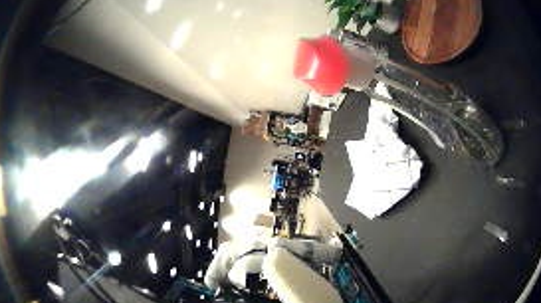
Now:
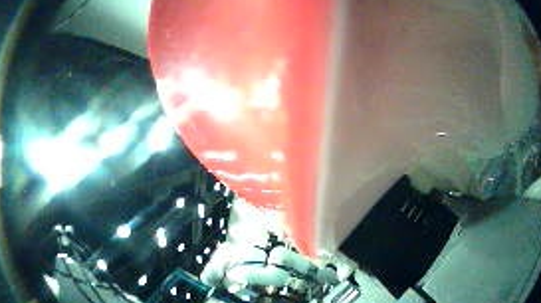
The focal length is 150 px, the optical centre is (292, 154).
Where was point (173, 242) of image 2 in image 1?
[164, 267]
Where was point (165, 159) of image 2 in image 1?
[148, 181]
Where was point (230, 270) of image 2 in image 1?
[232, 267]
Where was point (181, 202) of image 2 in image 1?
[167, 226]
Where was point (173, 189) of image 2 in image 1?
[157, 212]
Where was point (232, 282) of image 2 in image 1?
[237, 274]
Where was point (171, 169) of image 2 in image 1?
[154, 190]
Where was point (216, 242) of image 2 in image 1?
[208, 263]
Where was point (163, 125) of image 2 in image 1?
[144, 146]
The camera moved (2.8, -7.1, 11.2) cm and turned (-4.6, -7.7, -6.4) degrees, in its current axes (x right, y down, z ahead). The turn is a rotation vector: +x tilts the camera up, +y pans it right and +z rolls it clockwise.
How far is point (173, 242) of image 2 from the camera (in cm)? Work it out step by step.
Match in image 1: (164, 267)
Lens distortion: too large to triangulate
Depth ≈ 314.3 cm
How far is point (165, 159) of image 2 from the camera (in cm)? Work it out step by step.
Match in image 1: (148, 181)
Lens distortion: too large to triangulate
Depth ≈ 270.3 cm
